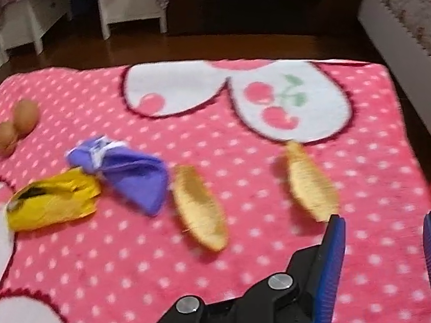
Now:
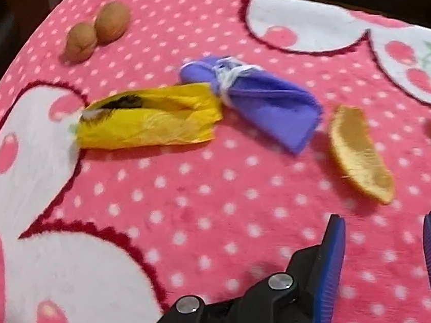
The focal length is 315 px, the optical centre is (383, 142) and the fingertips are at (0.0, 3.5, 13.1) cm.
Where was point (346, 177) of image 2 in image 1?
[187, 231]
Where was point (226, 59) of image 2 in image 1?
[101, 139]
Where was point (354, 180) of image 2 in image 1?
[194, 233]
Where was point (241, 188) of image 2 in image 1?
[117, 249]
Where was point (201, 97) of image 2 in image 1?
[76, 180]
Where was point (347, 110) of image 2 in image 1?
[185, 169]
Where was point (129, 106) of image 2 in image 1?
[36, 194]
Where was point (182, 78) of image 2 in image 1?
[70, 163]
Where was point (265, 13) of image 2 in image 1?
[139, 83]
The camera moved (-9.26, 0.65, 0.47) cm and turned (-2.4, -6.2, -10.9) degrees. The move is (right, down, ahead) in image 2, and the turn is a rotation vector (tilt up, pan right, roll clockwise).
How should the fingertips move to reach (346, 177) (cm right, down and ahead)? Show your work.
In image 1: (187, 231)
Lens distortion: too large to triangulate
Depth by eye ≈ 18.7 cm
Right of the camera = (x − centre x) × depth / focal length = (346 − 383) × 18.7 / 315 = -2.2 cm
Down from the camera = (y − centre y) × depth / focal length = (177 − 142) × 18.7 / 315 = 2.1 cm
From the fingertips = (right, down, depth) − fingertips = (-2.2, 2.1, 18.7) − (0.0, 3.5, 13.1) = (-2.2, -1.4, 5.6) cm
Between the fingers? no
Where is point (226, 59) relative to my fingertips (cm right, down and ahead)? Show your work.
In image 1: (101, 139)
Lens distortion: too large to triangulate
Depth by eye ≈ 19.0 cm
Right of the camera ≈ -10.6 cm
Down from the camera ≈ -5.6 cm
From the fingertips = (right, down, depth) − fingertips = (-10.6, -5.6, 19.0) − (0.0, 3.5, 13.1) = (-10.6, -9.1, 5.9) cm
Between the fingers? no
